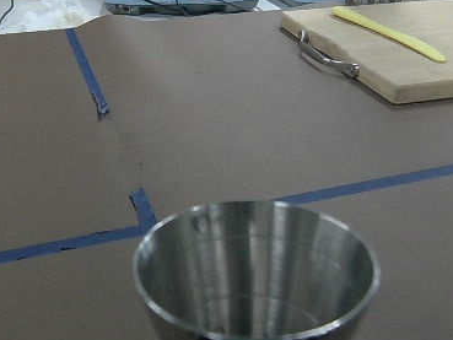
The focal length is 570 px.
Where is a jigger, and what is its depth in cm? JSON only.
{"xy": [257, 291], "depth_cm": 20.8}
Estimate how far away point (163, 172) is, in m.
0.378
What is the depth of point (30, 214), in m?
0.337
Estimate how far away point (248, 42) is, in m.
0.620
